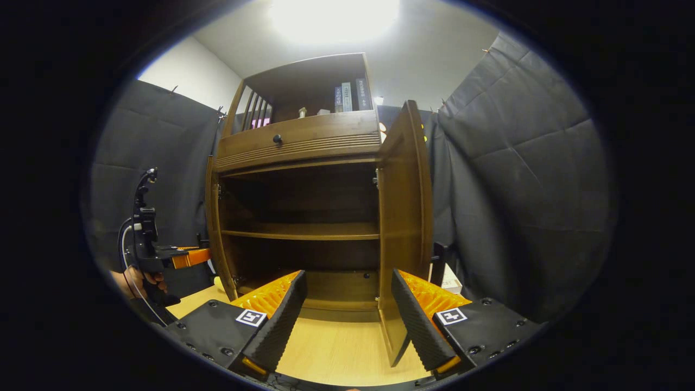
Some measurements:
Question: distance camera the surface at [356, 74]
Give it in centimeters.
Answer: The camera is 61 cm from the surface at [356, 74].

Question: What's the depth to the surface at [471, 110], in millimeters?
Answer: Roughly 732 mm from the viewpoint.

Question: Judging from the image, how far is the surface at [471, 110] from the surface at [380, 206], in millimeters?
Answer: About 971 mm.

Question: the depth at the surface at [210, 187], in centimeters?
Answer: The camera is 41 cm from the surface at [210, 187].

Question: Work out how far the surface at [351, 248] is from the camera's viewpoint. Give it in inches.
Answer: Approximately 35 in.

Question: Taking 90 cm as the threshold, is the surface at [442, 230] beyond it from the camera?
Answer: Yes

